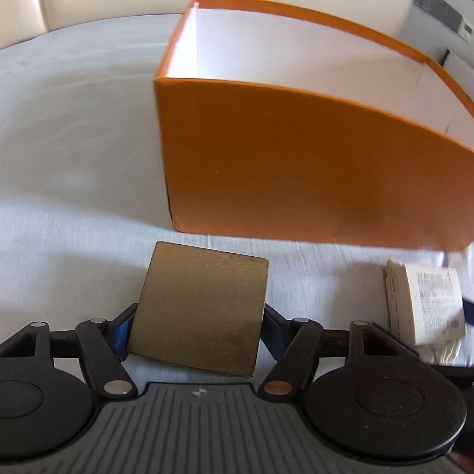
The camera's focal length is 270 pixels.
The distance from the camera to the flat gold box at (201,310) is 0.116 m.
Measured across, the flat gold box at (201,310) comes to 0.055 m.
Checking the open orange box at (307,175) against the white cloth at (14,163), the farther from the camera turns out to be the white cloth.
